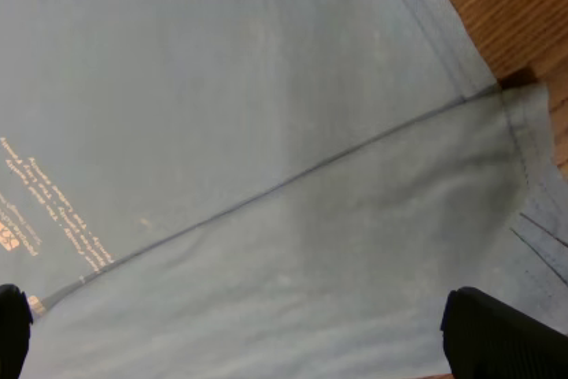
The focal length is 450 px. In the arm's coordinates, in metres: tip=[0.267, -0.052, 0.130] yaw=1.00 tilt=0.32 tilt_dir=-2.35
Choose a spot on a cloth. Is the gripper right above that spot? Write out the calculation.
Cloth: at (159, 115)
Where the gripper would land: (325, 122)
Offset right in the picture ≈ -0.092 m
Offset up in the picture ≈ -0.006 m
Picture right, in the arm's axes = (cos(yaw), sin(yaw)) = (cos(1.00), sin(1.00)) = (0.540, 0.841)
Picture up, in the arm's axes = (-sin(yaw), cos(yaw)) = (-0.841, 0.540)
Move = offset right × picture right + offset up × picture up = -0.092 × (0.540, 0.841) + (-0.006) × (-0.841, 0.540) = (-0.045, -0.081) m
Target = tip + move = (0.267, -0.052) + (-0.045, -0.081) = (0.222, -0.133) m
Length of the move = √((-0.045)² + (-0.081)²) = 0.093 m
Lined up (within 0.02 m)? 0.093 ≥ 0.02, so no
